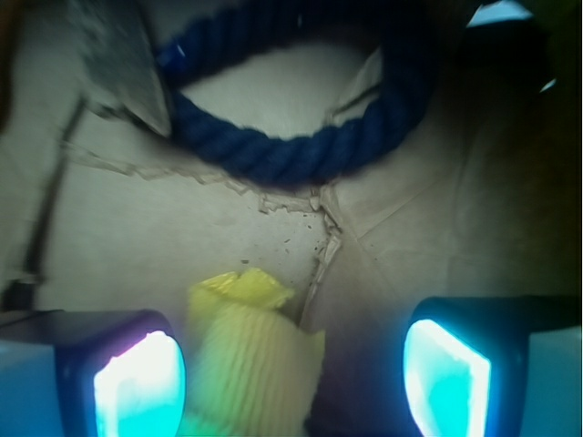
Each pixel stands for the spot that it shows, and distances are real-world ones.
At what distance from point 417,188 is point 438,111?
0.031 m

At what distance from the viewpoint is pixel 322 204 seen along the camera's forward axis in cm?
10.7

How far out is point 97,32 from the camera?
0.279 ft

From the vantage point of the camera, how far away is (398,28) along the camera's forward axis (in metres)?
0.092

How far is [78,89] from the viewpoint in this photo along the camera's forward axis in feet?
0.356

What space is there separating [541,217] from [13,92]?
0.204 m

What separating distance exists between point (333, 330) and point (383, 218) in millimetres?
46

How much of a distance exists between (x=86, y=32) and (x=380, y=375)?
154 millimetres

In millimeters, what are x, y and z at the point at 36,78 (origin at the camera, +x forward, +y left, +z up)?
(108, 94, 56)

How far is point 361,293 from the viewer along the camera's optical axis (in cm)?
11.2

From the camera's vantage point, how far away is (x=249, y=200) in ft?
0.369

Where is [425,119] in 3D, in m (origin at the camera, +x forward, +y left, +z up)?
(0.113, -0.058, 0.040)

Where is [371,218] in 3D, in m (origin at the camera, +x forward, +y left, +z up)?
(0.113, -0.035, 0.002)

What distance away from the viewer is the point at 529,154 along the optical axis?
0.099m

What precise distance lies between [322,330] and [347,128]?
0.072 metres

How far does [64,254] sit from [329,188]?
101mm

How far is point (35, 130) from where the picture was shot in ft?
0.351

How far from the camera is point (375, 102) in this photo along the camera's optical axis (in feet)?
0.318
